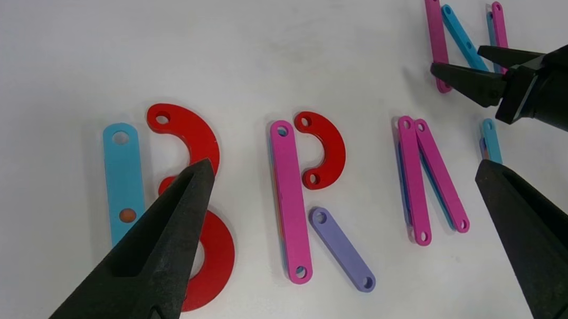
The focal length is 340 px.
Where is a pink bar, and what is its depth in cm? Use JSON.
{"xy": [284, 148], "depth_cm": 27.6}
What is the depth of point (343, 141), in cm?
31.8
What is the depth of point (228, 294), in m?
0.246
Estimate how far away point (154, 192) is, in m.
0.234
